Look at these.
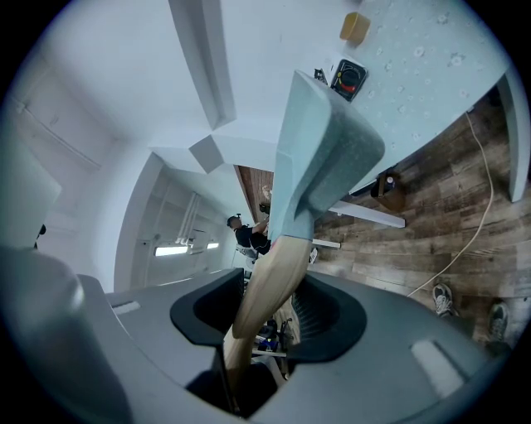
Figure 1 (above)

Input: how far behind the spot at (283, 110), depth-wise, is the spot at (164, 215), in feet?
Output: about 5.2 feet
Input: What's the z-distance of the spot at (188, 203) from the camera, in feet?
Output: about 10.0 feet
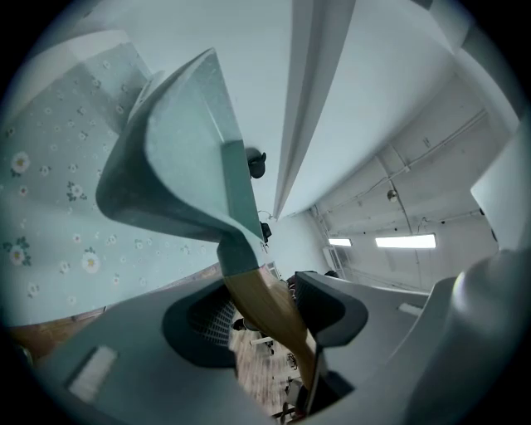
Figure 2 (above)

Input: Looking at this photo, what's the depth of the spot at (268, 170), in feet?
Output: about 4.4 feet
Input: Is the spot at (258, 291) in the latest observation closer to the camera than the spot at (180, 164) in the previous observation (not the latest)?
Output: yep
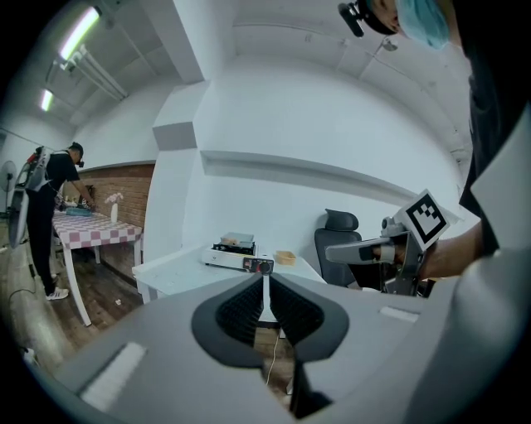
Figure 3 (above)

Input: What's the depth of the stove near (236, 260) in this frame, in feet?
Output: about 1.7 feet
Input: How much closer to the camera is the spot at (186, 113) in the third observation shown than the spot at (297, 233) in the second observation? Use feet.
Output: 13.1 feet
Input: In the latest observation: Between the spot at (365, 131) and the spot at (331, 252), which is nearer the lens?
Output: the spot at (331, 252)
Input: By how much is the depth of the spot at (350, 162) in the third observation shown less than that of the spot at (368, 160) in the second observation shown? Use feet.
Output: 2.8 feet
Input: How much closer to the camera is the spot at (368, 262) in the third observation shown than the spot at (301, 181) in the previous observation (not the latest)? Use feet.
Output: 4.7 feet
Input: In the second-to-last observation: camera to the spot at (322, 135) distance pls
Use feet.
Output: about 2.6 feet
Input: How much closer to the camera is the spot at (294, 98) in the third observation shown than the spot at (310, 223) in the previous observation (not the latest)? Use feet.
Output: 12.8 feet
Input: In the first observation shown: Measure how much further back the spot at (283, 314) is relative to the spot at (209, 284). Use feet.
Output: about 8.0 feet
